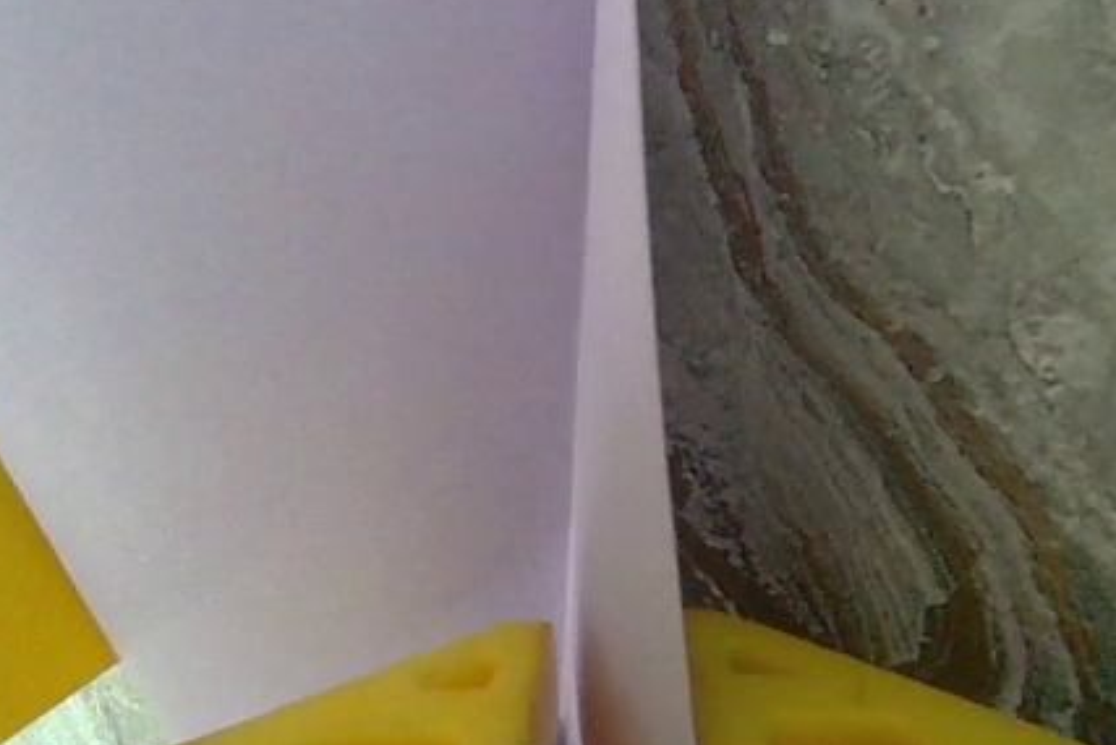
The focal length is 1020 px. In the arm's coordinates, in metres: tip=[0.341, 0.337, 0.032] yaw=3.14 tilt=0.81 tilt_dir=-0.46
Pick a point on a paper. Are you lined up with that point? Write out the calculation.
Paper: pixel (223, 105)
Spot straight below the gripper: (699, 618)
Gap right in the picture ≈ -0.048 m
Gap up in the picture ≈ 0.053 m
Picture right, in the arm's axes = (cos(yaw), sin(yaw)) = (cos(3.14), sin(3.14)) = (-1.000, 0.002)
Picture up, in the arm's axes = (-sin(yaw), cos(yaw)) = (-0.002, -1.000)
Move = gap right × picture right + gap up × picture up = -0.048 × (-1.000, 0.002) + 0.053 × (-0.002, -1.000) = (0.048, -0.053) m
Target = tip + move = (0.341, 0.337) + (0.048, -0.053) = (0.389, 0.284) m
Length of the move = √(0.048² + (-0.053)²) = 0.072 m
Lined up (within 0.02 m)? 0.072 ≥ 0.02, so no
